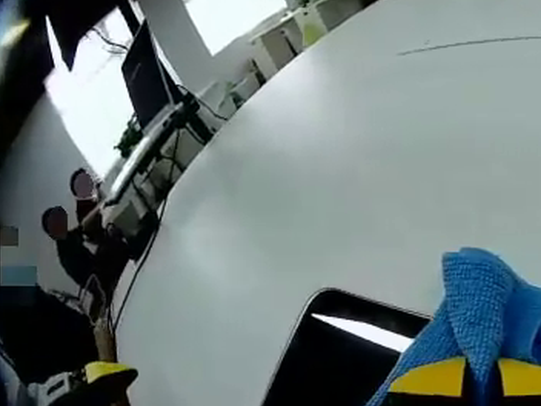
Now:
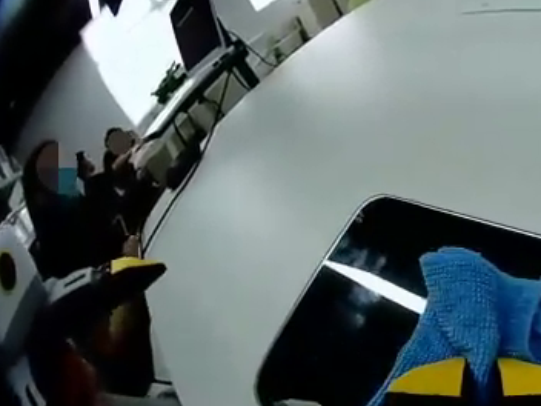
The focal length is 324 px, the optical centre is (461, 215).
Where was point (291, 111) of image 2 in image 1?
[242, 171]
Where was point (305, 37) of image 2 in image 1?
[261, 80]
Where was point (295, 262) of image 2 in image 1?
[259, 348]
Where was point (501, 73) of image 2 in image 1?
[452, 117]
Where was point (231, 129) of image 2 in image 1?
[188, 191]
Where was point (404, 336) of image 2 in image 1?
out of view
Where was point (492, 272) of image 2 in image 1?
moved
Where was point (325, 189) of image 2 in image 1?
[279, 266]
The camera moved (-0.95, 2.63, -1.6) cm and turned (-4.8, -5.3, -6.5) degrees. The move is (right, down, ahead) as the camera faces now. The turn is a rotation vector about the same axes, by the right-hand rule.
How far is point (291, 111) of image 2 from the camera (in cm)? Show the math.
Match in image 1: (242, 171)
Lens distortion: too large to triangulate
Depth ≈ 38.7 cm
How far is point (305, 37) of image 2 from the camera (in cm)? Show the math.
Match in image 1: (261, 80)
Lens distortion: too large to triangulate
Depth ≈ 374.4 cm
